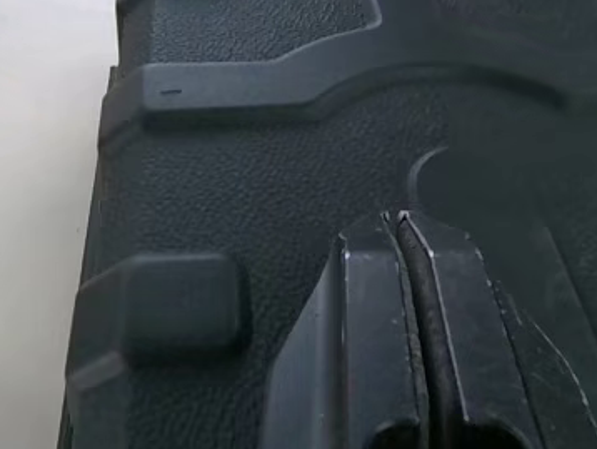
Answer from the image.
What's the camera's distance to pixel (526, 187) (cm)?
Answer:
roughly 11.3 cm
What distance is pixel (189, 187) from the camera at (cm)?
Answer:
roughly 10.9 cm
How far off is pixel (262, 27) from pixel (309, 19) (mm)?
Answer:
roughly 11 mm
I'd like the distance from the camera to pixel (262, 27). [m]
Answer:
roughly 0.135 m
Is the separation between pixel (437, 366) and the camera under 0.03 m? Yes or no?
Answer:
no
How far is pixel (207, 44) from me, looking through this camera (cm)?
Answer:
roughly 12.9 cm
